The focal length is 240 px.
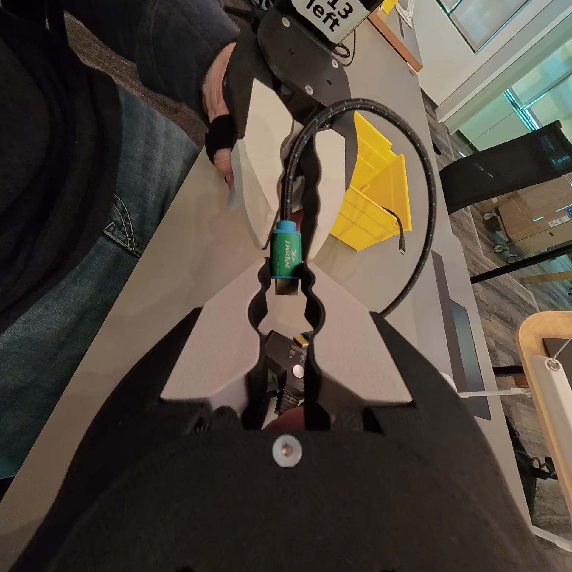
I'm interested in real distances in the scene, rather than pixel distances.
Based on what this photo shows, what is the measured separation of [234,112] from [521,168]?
1328 mm

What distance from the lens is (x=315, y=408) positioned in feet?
0.824

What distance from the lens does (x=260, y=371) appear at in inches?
2.90

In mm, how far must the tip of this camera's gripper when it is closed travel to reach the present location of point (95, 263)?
220

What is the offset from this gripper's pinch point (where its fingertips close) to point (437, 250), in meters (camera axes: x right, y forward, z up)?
(0.415, 0.504, 0.083)

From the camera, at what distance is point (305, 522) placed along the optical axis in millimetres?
41

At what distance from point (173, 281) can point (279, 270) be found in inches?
6.98

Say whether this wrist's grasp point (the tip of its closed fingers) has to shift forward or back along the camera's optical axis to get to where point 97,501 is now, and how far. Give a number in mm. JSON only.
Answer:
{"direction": "back", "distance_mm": 110}

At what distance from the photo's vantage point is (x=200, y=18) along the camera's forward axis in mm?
184

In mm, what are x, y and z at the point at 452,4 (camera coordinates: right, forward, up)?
(2289, 3307, 3877)

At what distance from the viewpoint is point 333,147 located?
6.23 inches

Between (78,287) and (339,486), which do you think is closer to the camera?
(339,486)

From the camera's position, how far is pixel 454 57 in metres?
3.704

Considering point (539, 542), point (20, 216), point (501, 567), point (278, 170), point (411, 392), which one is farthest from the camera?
point (539, 542)

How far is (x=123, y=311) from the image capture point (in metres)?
0.230

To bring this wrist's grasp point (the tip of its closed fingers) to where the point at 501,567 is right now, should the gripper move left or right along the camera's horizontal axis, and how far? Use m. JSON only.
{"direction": "right", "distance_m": 0.032}

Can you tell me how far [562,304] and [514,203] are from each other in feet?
7.709

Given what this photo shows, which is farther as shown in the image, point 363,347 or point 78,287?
point 78,287

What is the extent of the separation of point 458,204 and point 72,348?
4.251 feet

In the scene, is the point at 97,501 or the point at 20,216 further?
the point at 20,216

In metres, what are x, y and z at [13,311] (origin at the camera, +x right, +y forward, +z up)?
(-0.228, 0.201, -0.021)

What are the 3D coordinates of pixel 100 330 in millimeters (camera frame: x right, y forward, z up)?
(-166, 215, -40)

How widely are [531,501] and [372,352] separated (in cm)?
224.7

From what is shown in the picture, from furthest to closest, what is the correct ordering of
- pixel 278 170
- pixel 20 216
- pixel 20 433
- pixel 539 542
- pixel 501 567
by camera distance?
pixel 539 542, pixel 20 433, pixel 20 216, pixel 278 170, pixel 501 567

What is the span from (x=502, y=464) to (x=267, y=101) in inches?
27.35

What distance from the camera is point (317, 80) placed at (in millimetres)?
155

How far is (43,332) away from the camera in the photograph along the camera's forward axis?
21.7 centimetres
